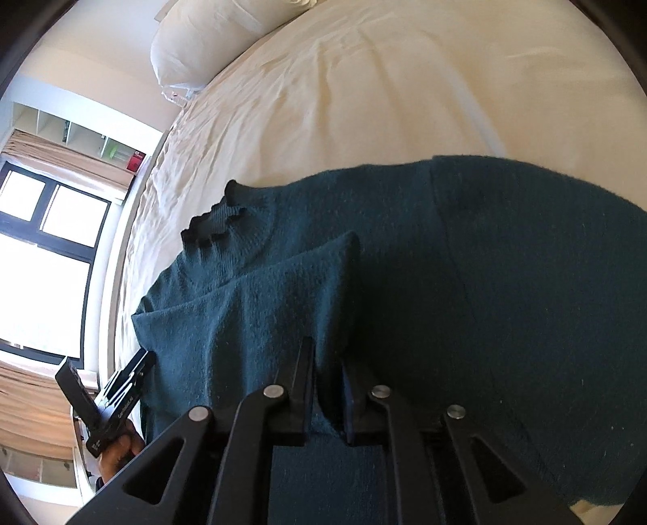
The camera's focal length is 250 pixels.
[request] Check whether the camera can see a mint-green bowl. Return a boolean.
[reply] False
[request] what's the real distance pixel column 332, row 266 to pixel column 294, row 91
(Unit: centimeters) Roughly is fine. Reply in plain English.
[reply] 26 centimeters or so.
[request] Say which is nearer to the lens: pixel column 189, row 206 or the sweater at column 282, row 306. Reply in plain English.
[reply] The closer one is the sweater at column 282, row 306.
